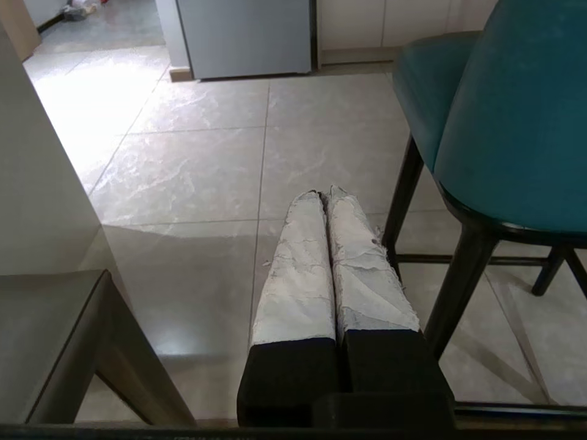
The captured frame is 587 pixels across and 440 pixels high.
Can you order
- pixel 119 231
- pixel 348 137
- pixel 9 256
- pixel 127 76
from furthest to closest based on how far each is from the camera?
pixel 127 76 > pixel 348 137 > pixel 119 231 > pixel 9 256

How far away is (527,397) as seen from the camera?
0.791 metres

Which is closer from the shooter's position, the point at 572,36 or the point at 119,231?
the point at 572,36

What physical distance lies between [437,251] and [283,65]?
1.384 meters

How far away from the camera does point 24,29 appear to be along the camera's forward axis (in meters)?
2.534

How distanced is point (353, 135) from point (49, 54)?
88.28 inches

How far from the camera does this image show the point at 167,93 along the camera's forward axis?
6.582 ft

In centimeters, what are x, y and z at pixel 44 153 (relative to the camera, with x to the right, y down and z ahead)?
(-62.4, -16.7, 97.6)

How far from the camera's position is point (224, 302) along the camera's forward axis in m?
1.007

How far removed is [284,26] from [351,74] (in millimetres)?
414

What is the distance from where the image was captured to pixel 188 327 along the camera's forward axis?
0.954m

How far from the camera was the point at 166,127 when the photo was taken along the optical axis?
173.4cm

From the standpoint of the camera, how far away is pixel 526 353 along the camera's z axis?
86.2cm

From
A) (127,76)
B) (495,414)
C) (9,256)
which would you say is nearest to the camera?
(495,414)

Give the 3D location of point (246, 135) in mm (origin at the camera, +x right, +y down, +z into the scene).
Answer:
(-197, -348, 1640)

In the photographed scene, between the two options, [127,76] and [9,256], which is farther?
[127,76]

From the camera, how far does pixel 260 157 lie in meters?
1.514

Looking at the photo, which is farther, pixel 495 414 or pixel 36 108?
pixel 36 108

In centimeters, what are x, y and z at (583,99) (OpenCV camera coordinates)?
(19.3, -8.0, 26.5)

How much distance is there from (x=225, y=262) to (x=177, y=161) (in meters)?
0.597

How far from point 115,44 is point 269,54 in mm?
1281

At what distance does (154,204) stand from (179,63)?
1.078 meters

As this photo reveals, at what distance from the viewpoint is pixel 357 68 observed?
6.900 feet
